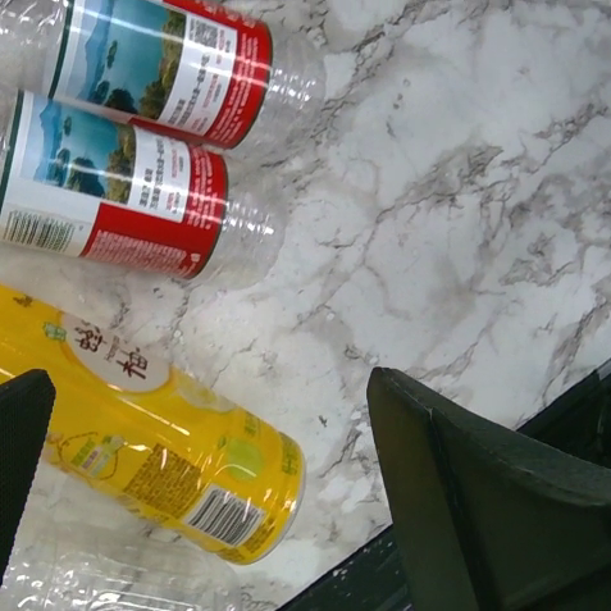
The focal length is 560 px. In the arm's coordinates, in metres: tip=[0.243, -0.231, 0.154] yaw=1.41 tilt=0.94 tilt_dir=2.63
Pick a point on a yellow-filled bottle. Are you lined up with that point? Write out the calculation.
Yellow-filled bottle: pixel (168, 447)
Where the gripper would land, going straight down: (116, 351)
Error right in the image ≈ 0.018 m
Error up in the image ≈ -0.040 m
Image right, in the arm's axes = (cos(yaw), sin(yaw)) = (cos(1.41), sin(1.41)) = (0.160, 0.987)
Image up, in the arm's axes = (-sin(yaw), cos(yaw)) = (-0.987, 0.160)
Move = error right × image right + error up × image up = 0.018 × (0.160, 0.987) + (-0.040) × (-0.987, 0.160) = (0.042, 0.011) m
Target = tip + move = (0.243, -0.231) + (0.042, 0.011) = (0.285, -0.220) m
Distance to move = √(0.042² + 0.011²) = 0.043 m
Lined up (within 0.02 m)? 0.043 ≥ 0.02, so no
